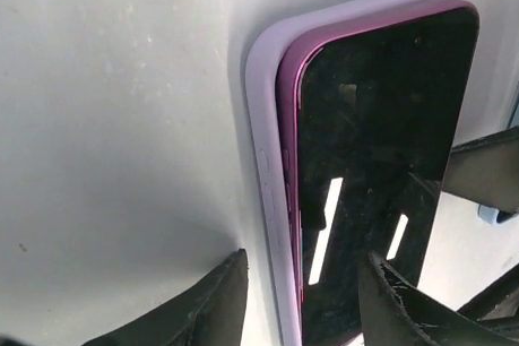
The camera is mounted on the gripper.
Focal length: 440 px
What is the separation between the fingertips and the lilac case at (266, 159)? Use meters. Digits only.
0.039
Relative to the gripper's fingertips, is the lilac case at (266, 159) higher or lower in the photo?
higher
